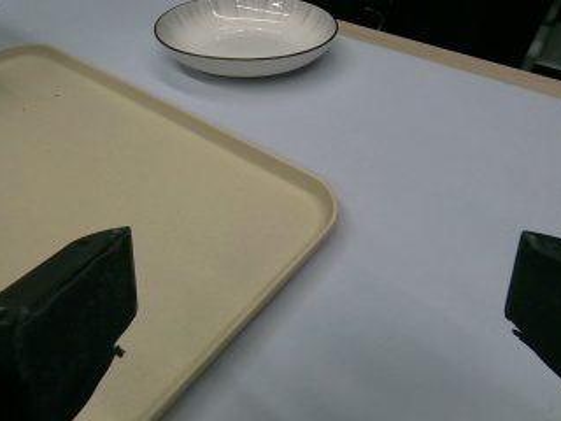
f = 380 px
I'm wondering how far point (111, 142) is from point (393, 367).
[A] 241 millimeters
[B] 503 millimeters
[A] 241 millimeters
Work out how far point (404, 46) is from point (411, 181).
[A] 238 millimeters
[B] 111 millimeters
[A] 238 millimeters
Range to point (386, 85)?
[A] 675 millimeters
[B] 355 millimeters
[B] 355 millimeters
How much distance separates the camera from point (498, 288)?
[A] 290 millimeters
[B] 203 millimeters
[B] 203 millimeters
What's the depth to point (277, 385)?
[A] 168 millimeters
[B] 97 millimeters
[A] 168 millimeters
